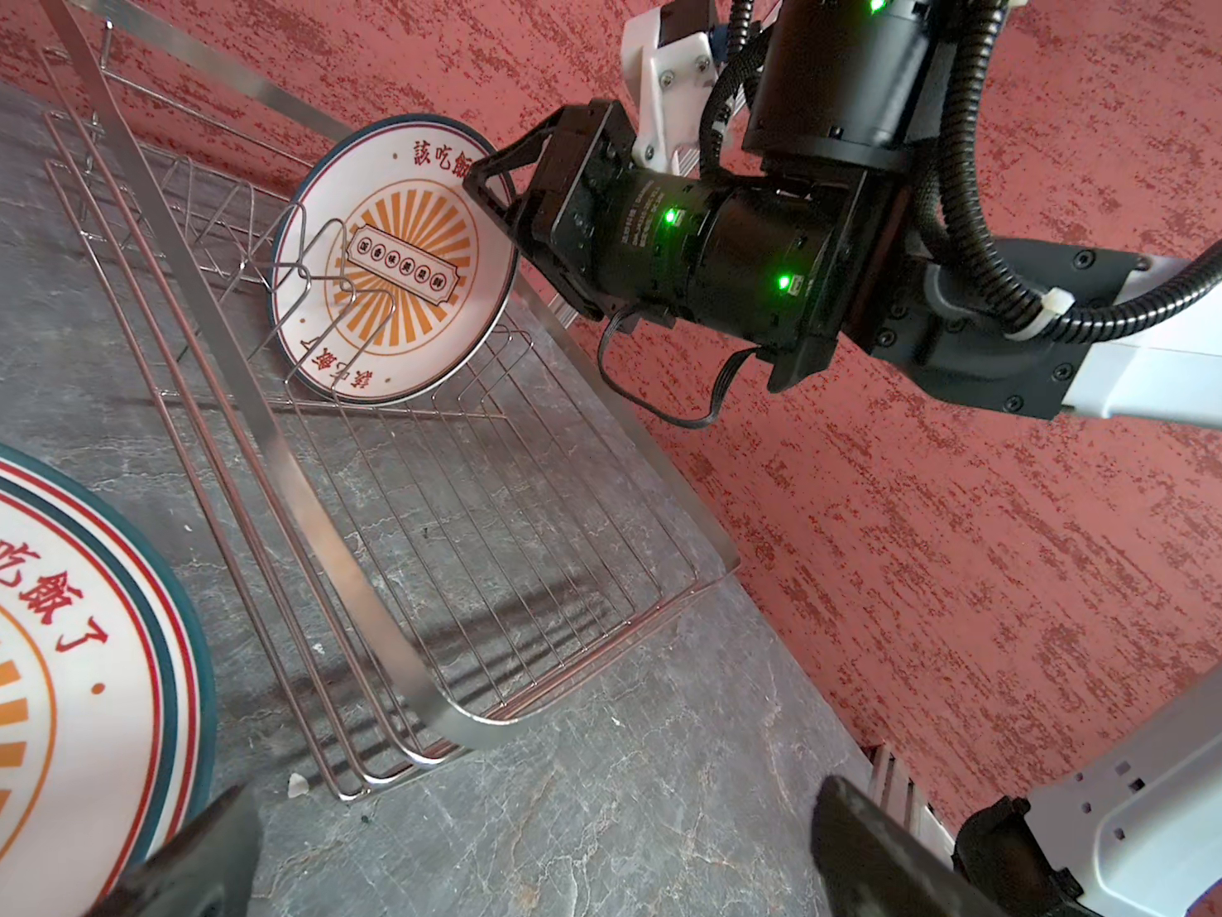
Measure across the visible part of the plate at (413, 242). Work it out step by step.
Physical span ~ 17.0 cm
Edge pixels: (358, 132), (419, 392)
Span in the image = sqrt((419 - 358)**2 + (392 - 132)**2) = 267 px
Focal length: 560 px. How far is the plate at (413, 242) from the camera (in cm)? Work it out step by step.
Depth = focal length * physical span / span in the image = 560 * 17.0 / 267 = 35.7 cm
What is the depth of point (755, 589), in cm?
76.9
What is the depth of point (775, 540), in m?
0.754
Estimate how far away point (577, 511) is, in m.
0.533
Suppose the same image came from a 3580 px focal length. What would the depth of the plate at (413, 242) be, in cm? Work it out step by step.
Depth = focal length * physical span / span in the image = 3580 * 17.0 / 267 = 227.9 cm
